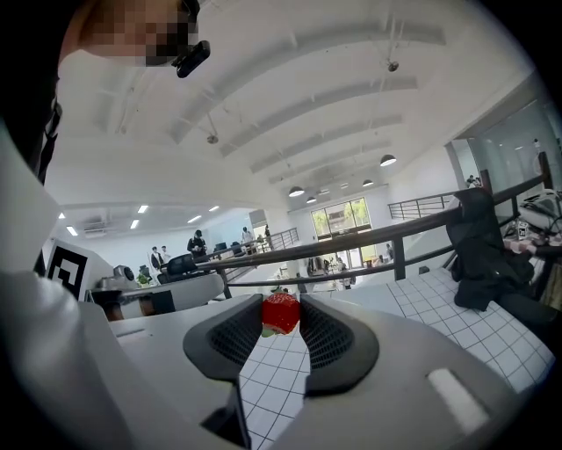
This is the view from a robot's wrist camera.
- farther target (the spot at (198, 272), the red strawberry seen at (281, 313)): spot at (198, 272)
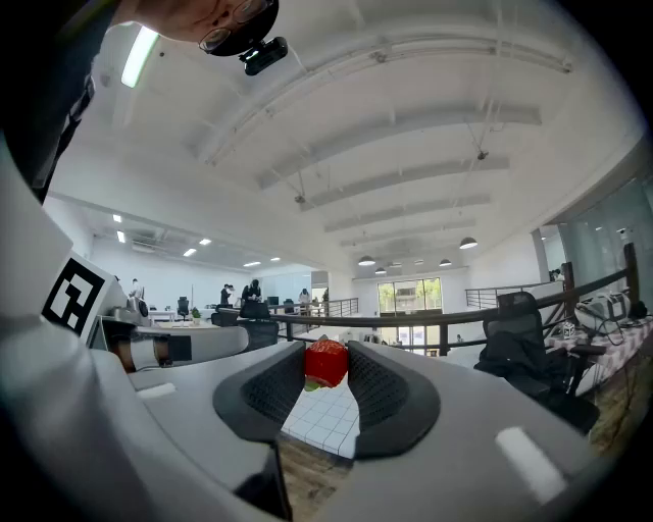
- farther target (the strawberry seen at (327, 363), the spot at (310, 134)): spot at (310, 134)
